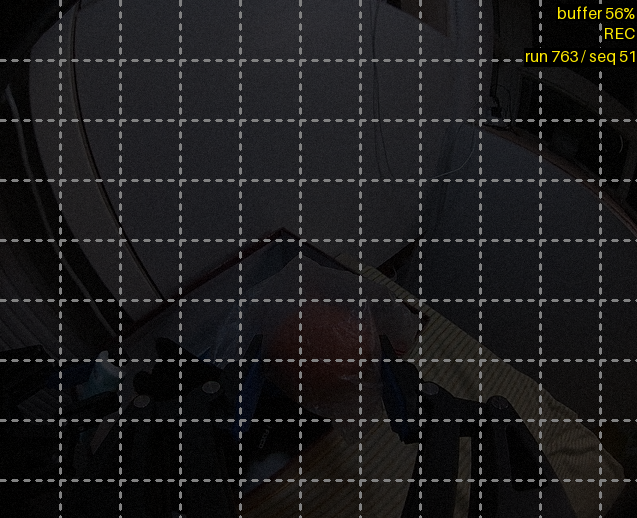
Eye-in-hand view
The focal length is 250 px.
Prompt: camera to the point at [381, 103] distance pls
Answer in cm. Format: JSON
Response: {"estimate_cm": 27.0}

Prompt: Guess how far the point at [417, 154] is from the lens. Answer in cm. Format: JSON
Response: {"estimate_cm": 39.3}

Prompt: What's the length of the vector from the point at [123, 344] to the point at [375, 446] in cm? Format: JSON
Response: {"estimate_cm": 26.9}

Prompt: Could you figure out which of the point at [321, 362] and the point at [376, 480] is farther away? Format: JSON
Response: {"estimate": "point at [376, 480]"}

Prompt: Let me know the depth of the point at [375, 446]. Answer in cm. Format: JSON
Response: {"estimate_cm": 19.5}

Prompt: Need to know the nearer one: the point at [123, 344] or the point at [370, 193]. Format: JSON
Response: {"estimate": "point at [123, 344]"}

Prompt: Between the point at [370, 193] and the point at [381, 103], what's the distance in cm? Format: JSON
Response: {"estimate_cm": 14.7}

